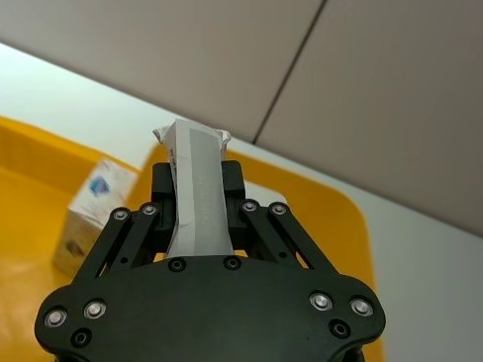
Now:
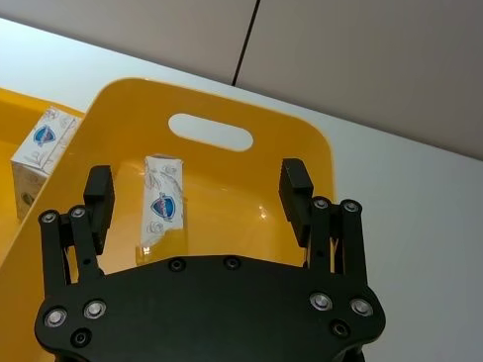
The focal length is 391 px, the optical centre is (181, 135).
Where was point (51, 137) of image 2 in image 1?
[106, 189]
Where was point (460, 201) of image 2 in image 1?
[467, 276]
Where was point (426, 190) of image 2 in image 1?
[435, 263]
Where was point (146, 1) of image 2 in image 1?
[181, 57]
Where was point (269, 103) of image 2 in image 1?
[287, 164]
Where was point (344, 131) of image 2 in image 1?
[358, 198]
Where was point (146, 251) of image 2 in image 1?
hidden
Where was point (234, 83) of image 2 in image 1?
[254, 142]
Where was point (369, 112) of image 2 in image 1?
[381, 181]
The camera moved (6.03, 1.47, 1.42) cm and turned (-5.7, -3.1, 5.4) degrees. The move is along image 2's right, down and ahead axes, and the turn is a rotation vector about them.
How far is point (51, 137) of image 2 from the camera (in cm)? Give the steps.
In image 1: (106, 189)
Lens distortion: small
Corrected for the turn = (106, 189) rotated by (5.7, 3.1, -5.4) degrees = (132, 155)
Shift in x = 132 - 51 = 81 px
Pixels from centre = 132 - 181 = -49 px
Depth = (focal length · move right - pixels from centre · move ahead) / shift = (391 · 6.03 - (-49) · 1.42) / 81 = (2357.73 - (-69.58)) / 81 = 2427.31 / 81 = 30.0 cm
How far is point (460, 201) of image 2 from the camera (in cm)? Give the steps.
In image 1: (467, 276)
Lens distortion: small
Corrected for the turn = (467, 276) rotated by (5.7, 3.1, -5.4) degrees = (503, 210)
Shift in x = 503 - 460 = 43 px
Pixels from centre = 503 - 181 = 322 px
Depth = (focal length · move right - pixels from centre · move ahead) / shift = (391 · 6.03 - 322 · 1.42) / 43 = (2357.73 - 457.24) / 43 = 1900.49 / 43 = 44.2 cm
